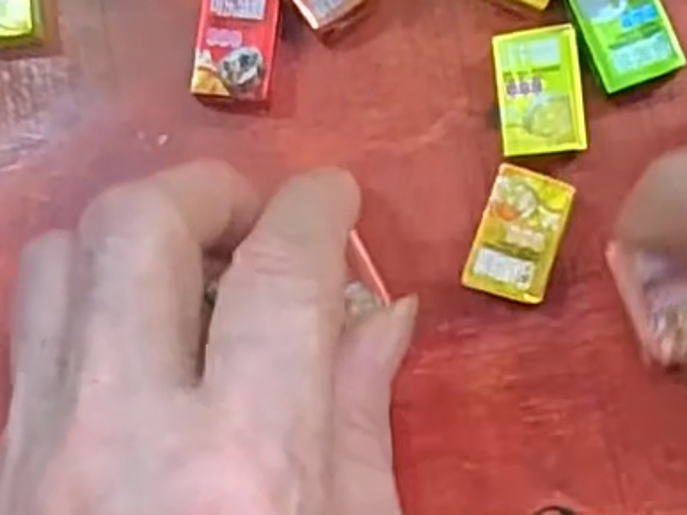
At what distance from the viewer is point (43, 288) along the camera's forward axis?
17.5 centimetres

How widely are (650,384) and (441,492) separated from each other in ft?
0.157

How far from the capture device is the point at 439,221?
214 mm

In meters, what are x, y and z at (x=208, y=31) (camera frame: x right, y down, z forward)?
(-0.029, -0.048, 0.215)

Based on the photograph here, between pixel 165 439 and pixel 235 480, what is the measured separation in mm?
12

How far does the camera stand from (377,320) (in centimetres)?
19.6

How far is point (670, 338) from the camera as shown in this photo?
195 millimetres

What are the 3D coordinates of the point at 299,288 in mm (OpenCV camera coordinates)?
(-7, 5, 168)

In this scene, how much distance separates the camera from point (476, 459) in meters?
0.208

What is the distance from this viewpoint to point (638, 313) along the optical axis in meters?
0.198

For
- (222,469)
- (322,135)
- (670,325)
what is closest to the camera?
(222,469)

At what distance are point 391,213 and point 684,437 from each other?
7.5 cm

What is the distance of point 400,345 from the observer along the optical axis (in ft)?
0.650

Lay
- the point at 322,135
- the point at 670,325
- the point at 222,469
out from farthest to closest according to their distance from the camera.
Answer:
1. the point at 322,135
2. the point at 670,325
3. the point at 222,469

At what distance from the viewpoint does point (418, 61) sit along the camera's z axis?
216mm

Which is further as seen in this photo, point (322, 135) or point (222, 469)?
point (322, 135)

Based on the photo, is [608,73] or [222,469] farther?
[608,73]

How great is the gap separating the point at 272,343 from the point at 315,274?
0.054ft

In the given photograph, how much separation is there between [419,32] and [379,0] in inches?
0.43

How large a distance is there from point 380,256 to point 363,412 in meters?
0.037

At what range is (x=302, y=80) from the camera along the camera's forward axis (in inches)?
8.55

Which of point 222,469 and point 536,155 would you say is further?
point 536,155

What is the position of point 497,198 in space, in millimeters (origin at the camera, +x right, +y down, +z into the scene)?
(31, -12, 204)
